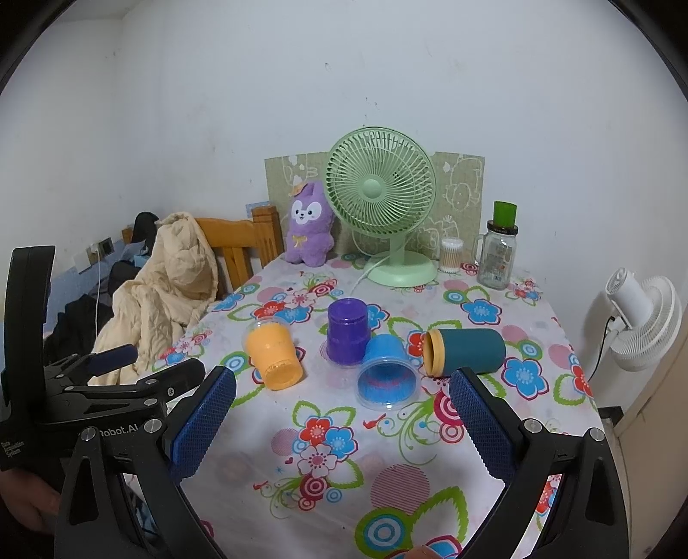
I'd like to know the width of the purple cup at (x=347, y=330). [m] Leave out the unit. 0.058
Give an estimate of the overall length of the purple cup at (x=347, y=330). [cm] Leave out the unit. 9.3
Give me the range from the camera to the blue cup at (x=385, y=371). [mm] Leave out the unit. 339
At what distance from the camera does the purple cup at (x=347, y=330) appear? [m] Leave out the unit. 0.335
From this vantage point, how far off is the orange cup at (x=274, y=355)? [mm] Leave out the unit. 316
